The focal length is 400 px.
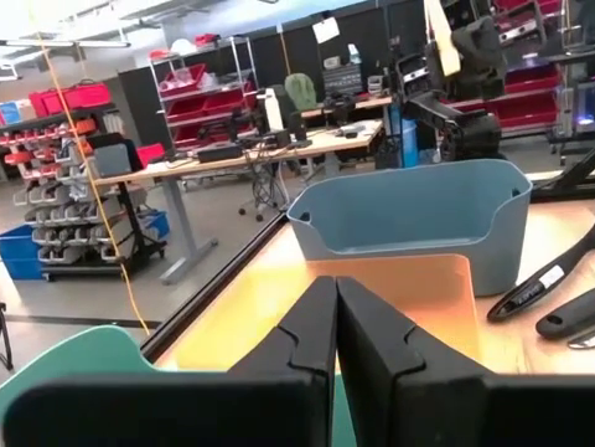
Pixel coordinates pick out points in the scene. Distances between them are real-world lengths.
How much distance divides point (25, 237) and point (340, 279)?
168.68 inches

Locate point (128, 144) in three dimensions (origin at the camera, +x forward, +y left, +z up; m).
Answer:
(2.937, 1.239, 0.575)

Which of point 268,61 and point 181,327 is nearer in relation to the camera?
point 181,327

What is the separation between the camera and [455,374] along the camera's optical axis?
0.185 ft

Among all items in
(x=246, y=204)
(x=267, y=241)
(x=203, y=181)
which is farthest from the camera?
(x=203, y=181)

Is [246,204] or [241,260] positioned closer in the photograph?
[241,260]

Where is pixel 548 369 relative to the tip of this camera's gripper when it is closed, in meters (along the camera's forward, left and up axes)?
(0.237, -0.209, -0.107)

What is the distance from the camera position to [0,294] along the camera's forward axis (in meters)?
3.52

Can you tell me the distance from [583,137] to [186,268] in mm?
3875

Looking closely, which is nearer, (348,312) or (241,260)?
(348,312)

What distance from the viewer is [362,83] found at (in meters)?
4.83

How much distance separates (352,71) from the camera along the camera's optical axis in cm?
477.1

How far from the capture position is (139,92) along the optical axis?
5.67 metres

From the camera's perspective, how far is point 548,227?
60.7cm

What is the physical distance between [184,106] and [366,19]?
270.8 cm

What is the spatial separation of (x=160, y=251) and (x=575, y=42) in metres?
4.62

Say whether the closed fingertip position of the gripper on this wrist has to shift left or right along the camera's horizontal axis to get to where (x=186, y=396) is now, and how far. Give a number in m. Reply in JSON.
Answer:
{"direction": "left", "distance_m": 0.020}

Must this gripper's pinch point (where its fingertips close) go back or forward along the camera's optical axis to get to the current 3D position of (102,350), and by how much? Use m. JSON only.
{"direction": "forward", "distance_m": 0.184}

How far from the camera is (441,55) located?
1.655 ft

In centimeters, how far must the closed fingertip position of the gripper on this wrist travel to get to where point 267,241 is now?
68.5

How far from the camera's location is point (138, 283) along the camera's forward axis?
3206mm

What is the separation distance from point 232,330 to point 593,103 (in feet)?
15.21

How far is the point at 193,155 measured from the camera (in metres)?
2.92

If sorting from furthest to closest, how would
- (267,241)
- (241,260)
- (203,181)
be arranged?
1. (203,181)
2. (267,241)
3. (241,260)

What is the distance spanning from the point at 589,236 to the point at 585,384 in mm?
615

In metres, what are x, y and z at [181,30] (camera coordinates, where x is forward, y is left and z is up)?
(5.260, 1.521, 2.525)

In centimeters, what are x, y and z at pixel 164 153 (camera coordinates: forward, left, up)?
(323.5, 107.4, 56.3)
